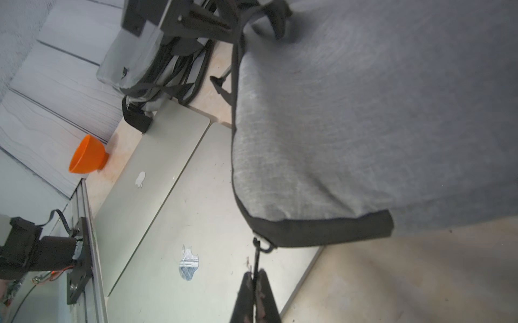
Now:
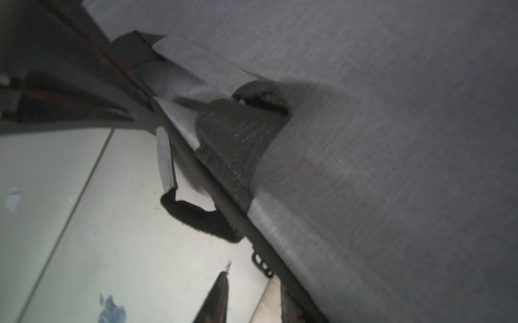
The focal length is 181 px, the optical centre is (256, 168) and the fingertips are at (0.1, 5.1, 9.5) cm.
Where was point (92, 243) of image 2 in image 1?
[183, 207]
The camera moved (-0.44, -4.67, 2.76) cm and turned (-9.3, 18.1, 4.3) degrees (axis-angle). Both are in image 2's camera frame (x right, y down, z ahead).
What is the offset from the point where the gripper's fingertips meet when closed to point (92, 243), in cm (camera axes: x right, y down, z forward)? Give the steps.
Same point in image 1: (183, 207)
Lens distortion: small
Corrected for the turn = (183, 207) rotated by (9.3, -18.1, -4.3) degrees = (110, 190)
Disparity in y = 190 - 243 = -53 px
Pixels from centre = 190 - 168 = 22 px
Depth = (focal length × move down - pixels from centre × move ahead) / disparity = (181 × (-4.67) - 22 × 2.76) / (-53) = (-845.27 - 60.72) / (-53) = -905.99 / (-53) = 17.1 cm
Right of the camera ≈ -15.5 cm
Down from the camera ≈ 6.7 cm
From the fingertips = (right, down, depth) - fingertips = (-15.5, 6.7, 17.1) - (0.1, 5.1, 9.5) = (-15.6, 1.6, 7.6) cm
Between the fingers? no
